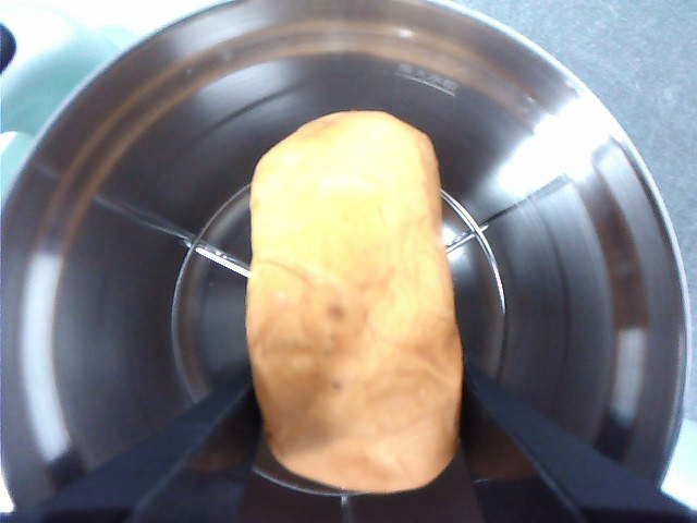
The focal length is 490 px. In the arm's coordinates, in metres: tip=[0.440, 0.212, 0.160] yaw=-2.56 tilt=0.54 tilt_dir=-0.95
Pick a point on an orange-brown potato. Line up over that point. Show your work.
Orange-brown potato: at (350, 294)
Going straight down, the gripper lands at: (361, 377)
Offset right in the picture ≈ -0.002 m
Offset up in the picture ≈ 0.018 m
Picture right, in the arm's axes = (cos(yaw), sin(yaw)) = (cos(-2.56), sin(-2.56)) = (-0.836, -0.549)
Picture up, in the arm's axes = (-sin(yaw), cos(yaw)) = (0.549, -0.836)
Move = offset right · picture right + offset up · picture up = -0.002 · (-0.836, -0.549) + 0.018 · (0.549, -0.836) = (0.012, -0.014) m
Target = tip + move = (0.440, 0.212) + (0.012, -0.014) = (0.452, 0.198) m
Length of the move = √(0.012² + (-0.014)²) = 0.018 m
Lined up before moving (within 0.02 m)? 0.018 < 0.02, so yes
